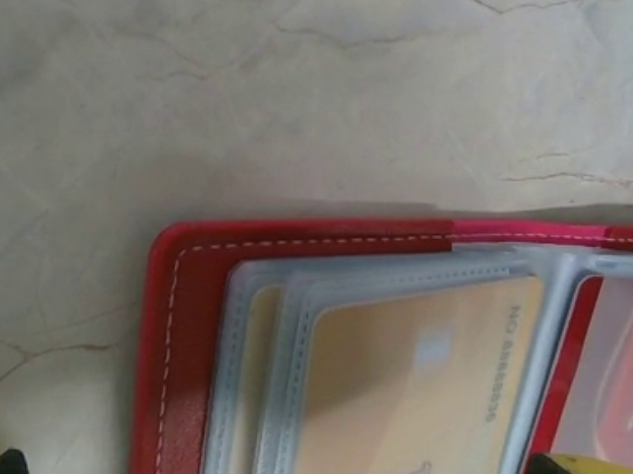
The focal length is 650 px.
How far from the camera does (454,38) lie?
0.113 meters

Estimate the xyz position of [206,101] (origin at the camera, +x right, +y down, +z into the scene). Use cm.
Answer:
(-1.6, -2.0, 9.4)

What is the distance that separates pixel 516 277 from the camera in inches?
4.84

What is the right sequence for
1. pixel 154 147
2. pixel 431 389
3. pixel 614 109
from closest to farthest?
1. pixel 154 147
2. pixel 431 389
3. pixel 614 109

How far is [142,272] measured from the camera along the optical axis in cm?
9.7

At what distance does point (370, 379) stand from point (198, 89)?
0.182 feet

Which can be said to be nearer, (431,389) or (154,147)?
(154,147)

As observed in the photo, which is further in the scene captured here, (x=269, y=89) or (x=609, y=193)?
(x=609, y=193)

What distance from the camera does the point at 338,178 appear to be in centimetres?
11.0

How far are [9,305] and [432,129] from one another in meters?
0.076

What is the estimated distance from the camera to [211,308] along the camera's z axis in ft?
0.324

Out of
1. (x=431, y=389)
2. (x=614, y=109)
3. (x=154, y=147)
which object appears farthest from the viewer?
(x=614, y=109)

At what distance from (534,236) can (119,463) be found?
0.091m

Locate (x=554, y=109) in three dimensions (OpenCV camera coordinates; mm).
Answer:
(47, -25, 131)

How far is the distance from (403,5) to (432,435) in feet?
0.254

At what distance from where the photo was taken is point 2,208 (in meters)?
0.084

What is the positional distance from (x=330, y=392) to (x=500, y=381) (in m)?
0.040

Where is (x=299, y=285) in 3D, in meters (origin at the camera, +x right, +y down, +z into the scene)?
(-0.003, 0.007, 0.099)

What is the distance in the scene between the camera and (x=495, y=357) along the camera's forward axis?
0.126 metres

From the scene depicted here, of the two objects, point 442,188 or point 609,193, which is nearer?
point 442,188

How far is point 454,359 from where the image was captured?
12.0 cm

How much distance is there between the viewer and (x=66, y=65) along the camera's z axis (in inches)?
3.26

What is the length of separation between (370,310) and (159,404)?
0.121 ft
